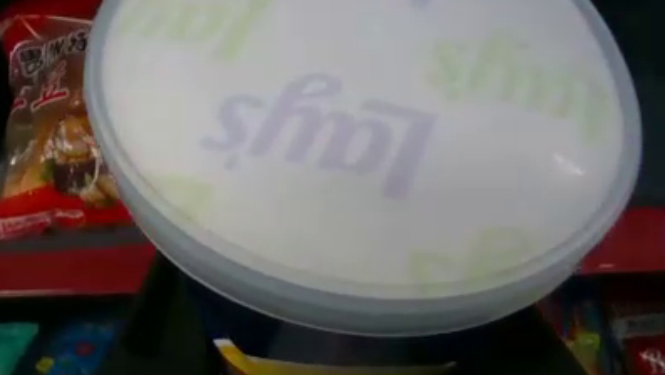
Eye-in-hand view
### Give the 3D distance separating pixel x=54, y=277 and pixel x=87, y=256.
1.7 inches

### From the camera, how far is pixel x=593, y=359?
26.8 inches

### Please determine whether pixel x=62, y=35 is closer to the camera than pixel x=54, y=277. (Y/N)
N

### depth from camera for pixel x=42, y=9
21.0 inches

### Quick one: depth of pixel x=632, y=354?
26.6 inches

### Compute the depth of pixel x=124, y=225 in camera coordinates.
17.3 inches

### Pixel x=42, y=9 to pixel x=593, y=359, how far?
28.9 inches

